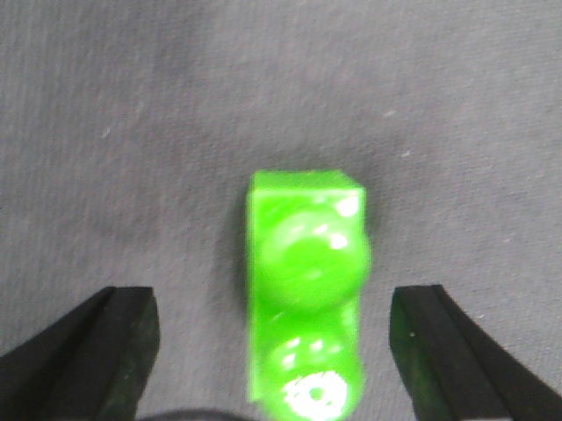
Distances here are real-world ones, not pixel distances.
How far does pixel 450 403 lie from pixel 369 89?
107 millimetres

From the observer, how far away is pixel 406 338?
9.8 centimetres

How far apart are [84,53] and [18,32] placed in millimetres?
21

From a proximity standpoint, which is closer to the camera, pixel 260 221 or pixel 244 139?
pixel 260 221

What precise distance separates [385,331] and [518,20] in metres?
0.12

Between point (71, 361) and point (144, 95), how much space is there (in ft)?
0.32

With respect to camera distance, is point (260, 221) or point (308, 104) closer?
point (260, 221)

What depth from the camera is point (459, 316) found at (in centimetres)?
9.6

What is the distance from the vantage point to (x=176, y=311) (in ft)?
0.54

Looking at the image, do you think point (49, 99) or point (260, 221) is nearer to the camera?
point (260, 221)

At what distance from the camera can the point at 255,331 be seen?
0.13 meters

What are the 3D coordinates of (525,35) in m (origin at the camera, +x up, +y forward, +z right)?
(0.053, 0.151, 0.088)

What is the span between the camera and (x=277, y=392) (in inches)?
4.76

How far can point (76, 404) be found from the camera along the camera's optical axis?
72mm

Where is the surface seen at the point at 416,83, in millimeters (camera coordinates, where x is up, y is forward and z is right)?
(37, 153, 51)

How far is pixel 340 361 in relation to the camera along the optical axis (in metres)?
0.12

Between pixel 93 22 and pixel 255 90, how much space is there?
2.27 inches

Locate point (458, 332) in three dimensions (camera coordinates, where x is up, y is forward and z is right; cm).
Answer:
(-2.9, 9.0, 3.9)

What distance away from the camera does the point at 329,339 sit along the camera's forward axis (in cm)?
12.0

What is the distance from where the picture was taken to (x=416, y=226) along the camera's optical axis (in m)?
0.16
